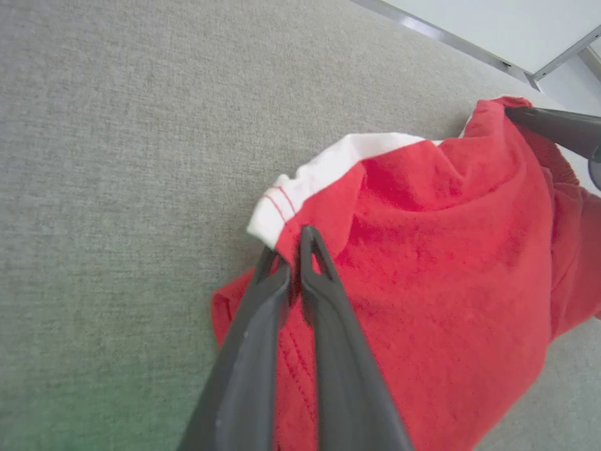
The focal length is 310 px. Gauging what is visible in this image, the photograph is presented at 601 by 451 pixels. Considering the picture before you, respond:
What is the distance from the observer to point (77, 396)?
8.4 cm

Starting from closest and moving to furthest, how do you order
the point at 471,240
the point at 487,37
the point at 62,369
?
the point at 62,369, the point at 471,240, the point at 487,37

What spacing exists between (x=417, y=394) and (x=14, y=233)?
158mm

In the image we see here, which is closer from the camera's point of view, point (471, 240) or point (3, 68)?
point (3, 68)

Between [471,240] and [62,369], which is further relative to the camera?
[471,240]

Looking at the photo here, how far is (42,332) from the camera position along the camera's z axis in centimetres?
8.4

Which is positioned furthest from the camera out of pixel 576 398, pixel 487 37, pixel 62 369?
pixel 487 37

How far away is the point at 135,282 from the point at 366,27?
0.26 m

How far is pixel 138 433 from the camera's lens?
89 mm

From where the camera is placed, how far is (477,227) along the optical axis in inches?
6.52

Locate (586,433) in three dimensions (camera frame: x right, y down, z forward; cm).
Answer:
(18.8, 13.7, 20.2)

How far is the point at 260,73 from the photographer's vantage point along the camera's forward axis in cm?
16.1

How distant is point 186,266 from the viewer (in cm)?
10.9

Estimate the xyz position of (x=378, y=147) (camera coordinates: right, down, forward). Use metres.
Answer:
(0.038, -0.039, 0.152)

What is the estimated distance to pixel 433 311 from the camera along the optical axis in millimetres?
143

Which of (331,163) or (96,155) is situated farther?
(331,163)

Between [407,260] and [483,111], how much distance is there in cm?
15.9

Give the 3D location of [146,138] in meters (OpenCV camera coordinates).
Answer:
(-0.062, -0.035, 0.117)

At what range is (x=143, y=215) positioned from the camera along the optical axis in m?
0.11

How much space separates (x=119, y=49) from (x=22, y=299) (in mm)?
108

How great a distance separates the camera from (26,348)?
0.08 metres

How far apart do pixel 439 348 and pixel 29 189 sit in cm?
17.0
